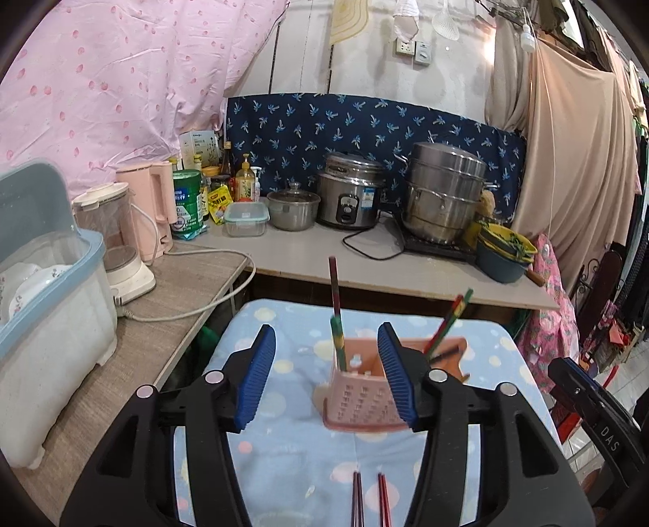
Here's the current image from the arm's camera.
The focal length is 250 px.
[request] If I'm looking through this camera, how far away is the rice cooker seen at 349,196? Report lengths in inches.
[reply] 32.4
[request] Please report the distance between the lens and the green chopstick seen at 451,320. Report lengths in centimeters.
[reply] 28.5
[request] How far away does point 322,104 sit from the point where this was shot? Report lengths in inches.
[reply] 36.1
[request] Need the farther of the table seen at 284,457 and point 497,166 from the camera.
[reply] point 497,166
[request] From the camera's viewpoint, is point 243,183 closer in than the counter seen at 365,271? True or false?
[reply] false
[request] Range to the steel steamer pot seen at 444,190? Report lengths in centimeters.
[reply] 69.0
